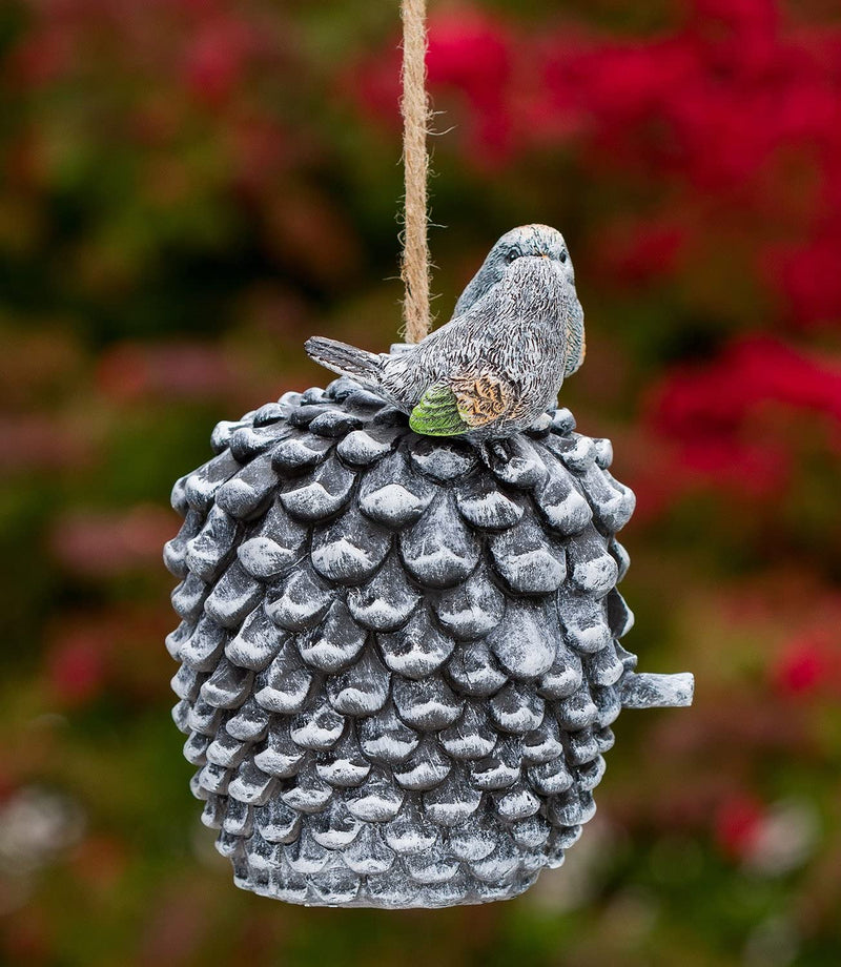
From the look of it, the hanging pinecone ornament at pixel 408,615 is 61.8 cm from the camera.
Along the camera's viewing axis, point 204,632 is 65.2 cm out.
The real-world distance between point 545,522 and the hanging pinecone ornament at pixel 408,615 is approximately 5.7 cm.
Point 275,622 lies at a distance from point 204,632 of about 3.8 cm.
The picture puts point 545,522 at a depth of 63.4 cm.
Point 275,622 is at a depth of 62.6 cm.
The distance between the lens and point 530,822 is 65.2 cm.
